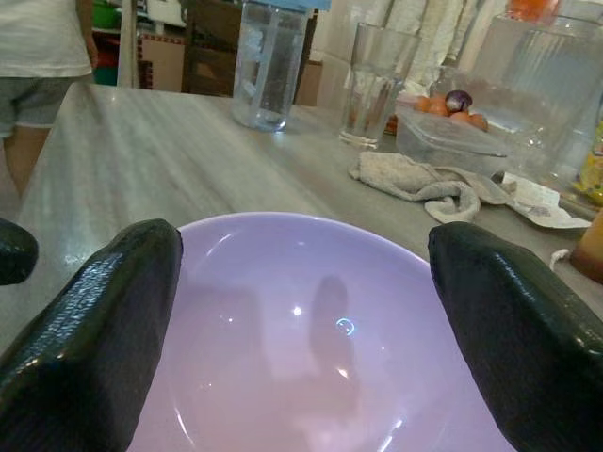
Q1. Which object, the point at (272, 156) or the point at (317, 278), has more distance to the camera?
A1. The point at (272, 156)

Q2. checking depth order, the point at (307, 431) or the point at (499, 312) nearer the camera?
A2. The point at (499, 312)

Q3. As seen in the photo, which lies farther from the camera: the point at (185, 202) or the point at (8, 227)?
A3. The point at (185, 202)

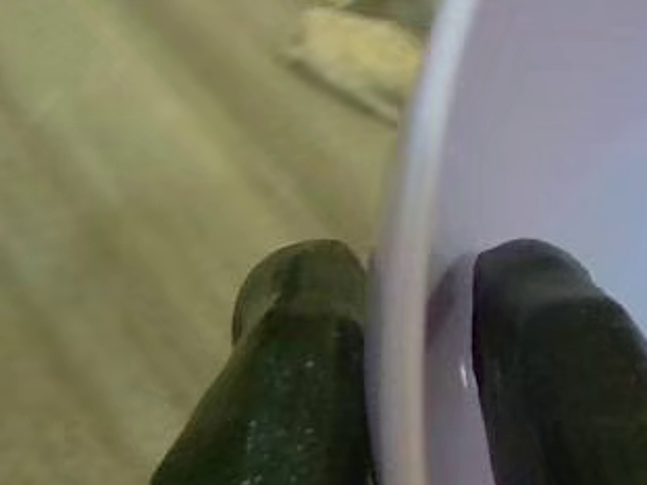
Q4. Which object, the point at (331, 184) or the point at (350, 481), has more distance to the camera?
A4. The point at (331, 184)

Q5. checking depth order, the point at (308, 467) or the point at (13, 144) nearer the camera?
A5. The point at (308, 467)

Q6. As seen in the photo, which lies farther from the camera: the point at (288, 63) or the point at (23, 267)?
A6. The point at (288, 63)

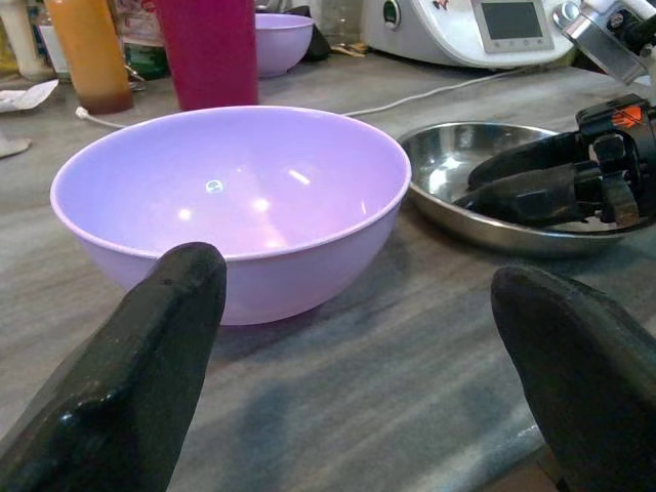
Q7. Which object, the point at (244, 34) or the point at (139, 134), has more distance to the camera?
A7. The point at (244, 34)

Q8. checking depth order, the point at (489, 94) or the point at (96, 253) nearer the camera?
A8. The point at (96, 253)

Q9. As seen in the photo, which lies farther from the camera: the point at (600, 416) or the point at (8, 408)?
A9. The point at (8, 408)

